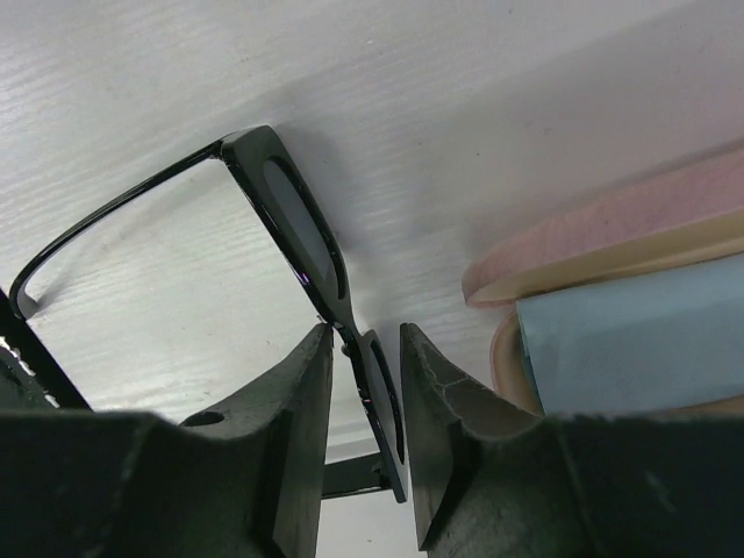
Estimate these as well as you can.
Operator: Euclidean distance, fingertips → the light-blue cloth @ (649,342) (millimetres)? A rough figure will do. Spell it out.
Robot: ninety-seven millimetres
